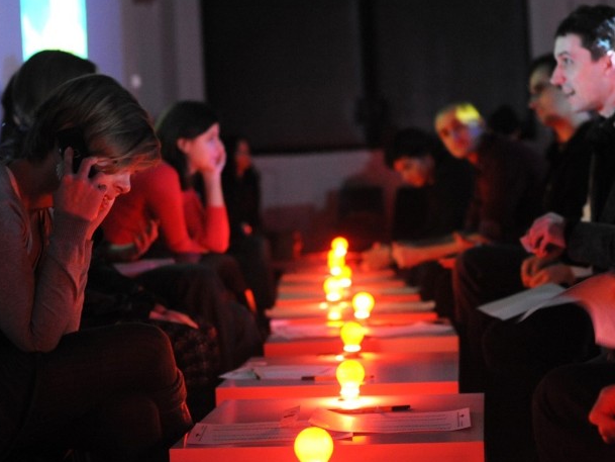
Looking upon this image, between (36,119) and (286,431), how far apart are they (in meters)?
0.80

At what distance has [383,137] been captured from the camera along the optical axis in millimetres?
8360

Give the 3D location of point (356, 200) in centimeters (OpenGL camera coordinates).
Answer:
(37, 23, -805)

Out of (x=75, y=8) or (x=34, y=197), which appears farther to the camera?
(x=75, y=8)

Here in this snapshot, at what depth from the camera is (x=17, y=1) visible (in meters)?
3.64

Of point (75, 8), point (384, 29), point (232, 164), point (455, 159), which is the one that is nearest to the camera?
point (75, 8)

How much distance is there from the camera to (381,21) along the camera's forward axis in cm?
838

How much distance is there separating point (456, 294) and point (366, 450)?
2.13 metres

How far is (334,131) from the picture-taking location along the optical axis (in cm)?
842

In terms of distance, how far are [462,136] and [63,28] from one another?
2.00 metres

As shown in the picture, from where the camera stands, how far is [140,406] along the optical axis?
210 centimetres

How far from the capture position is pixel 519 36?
834cm

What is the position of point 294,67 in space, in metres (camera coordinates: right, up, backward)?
(-0.10, 1.29, -8.41)

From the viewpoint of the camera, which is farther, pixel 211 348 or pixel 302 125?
pixel 302 125

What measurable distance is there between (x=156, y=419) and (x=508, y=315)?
105cm

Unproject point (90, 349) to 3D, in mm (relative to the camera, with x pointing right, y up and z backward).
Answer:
(-421, -229, -2086)

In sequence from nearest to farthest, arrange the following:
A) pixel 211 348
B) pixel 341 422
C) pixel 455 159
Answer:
pixel 341 422
pixel 211 348
pixel 455 159

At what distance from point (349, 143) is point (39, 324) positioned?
651 cm

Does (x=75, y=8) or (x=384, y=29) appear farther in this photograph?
(x=384, y=29)

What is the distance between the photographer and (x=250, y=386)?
8.15 ft

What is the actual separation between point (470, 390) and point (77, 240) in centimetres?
202

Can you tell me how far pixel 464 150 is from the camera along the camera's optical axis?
5243 millimetres

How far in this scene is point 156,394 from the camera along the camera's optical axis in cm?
216
